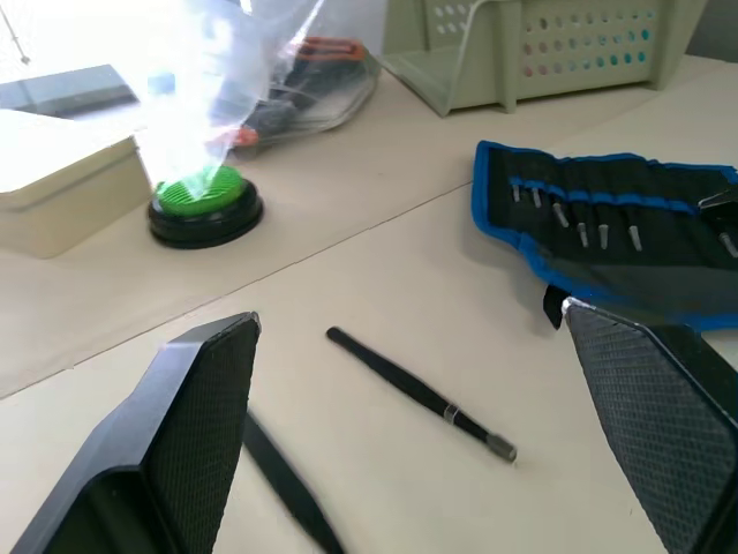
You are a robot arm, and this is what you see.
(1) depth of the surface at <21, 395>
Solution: The depth is 240mm.
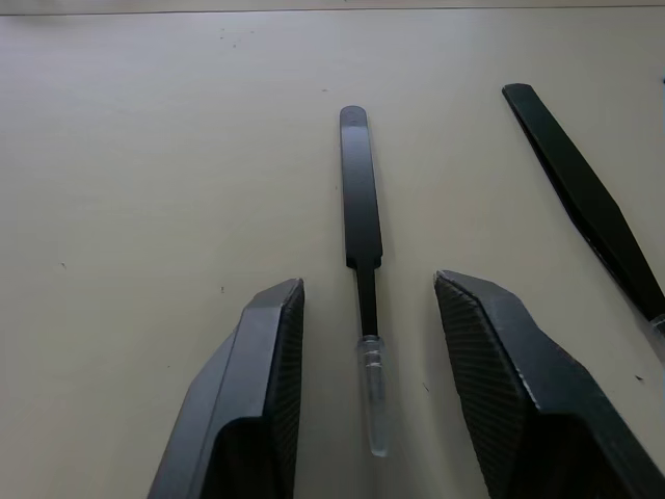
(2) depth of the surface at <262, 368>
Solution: The depth is 64mm.
